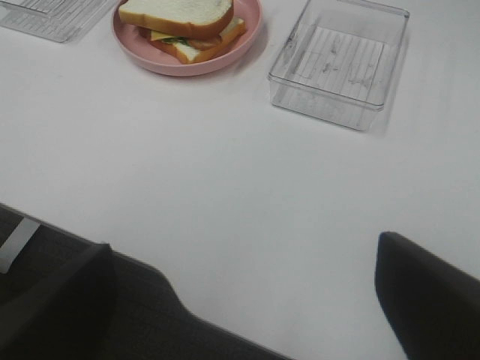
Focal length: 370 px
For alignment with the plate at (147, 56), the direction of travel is left.
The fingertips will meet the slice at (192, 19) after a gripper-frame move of 5.1 centimetres to the left, 7.6 centimetres up and 40.2 centimetres forward.
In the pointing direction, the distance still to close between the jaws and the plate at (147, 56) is 42.3 centimetres.
